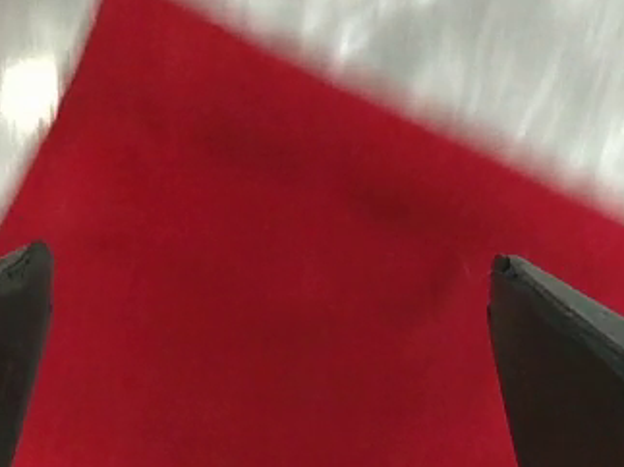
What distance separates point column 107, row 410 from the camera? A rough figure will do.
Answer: around 25 cm
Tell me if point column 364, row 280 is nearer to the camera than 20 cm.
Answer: no
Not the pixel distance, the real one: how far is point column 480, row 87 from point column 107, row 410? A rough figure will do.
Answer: around 17 cm
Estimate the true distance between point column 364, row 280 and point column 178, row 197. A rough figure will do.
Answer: around 7 cm
